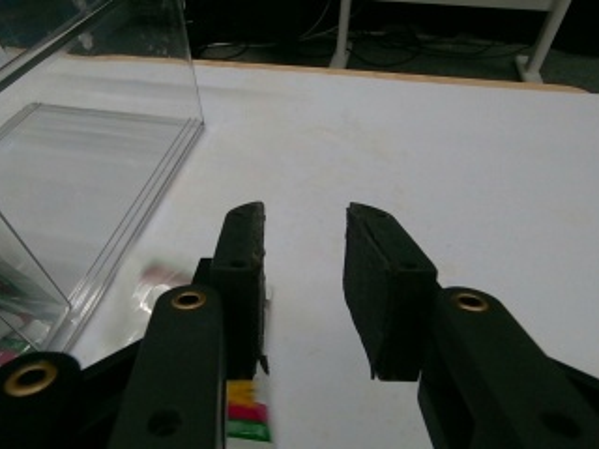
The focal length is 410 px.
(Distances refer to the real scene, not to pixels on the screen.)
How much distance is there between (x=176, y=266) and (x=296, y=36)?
1.637m

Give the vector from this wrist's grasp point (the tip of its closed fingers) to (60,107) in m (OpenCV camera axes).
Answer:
(-0.093, -0.052, 0.038)

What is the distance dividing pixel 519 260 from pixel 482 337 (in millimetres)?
175

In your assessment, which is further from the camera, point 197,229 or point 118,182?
point 197,229

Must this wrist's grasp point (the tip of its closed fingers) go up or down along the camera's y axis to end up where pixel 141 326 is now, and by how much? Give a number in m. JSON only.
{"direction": "down", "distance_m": 0.042}

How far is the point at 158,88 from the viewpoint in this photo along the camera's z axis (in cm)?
22.0

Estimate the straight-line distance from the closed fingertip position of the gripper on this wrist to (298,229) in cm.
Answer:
11.5

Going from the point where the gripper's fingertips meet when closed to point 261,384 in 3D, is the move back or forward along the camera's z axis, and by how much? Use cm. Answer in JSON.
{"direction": "forward", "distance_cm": 5.8}

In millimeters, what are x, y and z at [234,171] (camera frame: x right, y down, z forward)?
(-42, -34, 261)

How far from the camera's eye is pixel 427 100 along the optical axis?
12.48 inches

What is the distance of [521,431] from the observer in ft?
0.158

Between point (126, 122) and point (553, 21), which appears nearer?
point (126, 122)

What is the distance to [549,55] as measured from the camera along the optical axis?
6.037 ft

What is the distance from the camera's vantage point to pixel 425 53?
1762 millimetres

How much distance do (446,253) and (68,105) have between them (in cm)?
19.0

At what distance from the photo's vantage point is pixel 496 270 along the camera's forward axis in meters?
0.211

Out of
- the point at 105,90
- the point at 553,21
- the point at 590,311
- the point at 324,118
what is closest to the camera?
the point at 105,90

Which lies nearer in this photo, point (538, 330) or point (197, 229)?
point (538, 330)

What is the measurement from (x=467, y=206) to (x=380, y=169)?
56 mm

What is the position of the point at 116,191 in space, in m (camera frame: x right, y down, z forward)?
(-0.090, -0.016, 0.195)

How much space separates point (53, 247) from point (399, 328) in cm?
14.3

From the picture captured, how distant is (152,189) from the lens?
0.750 feet

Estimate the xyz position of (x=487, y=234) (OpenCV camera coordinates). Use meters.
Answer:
(0.101, 0.006, 0.227)

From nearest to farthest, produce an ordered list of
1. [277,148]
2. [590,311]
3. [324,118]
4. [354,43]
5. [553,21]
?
1. [590,311]
2. [277,148]
3. [324,118]
4. [553,21]
5. [354,43]

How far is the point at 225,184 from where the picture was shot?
0.829ft

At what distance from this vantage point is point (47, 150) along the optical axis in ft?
0.483

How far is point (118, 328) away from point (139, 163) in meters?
0.086
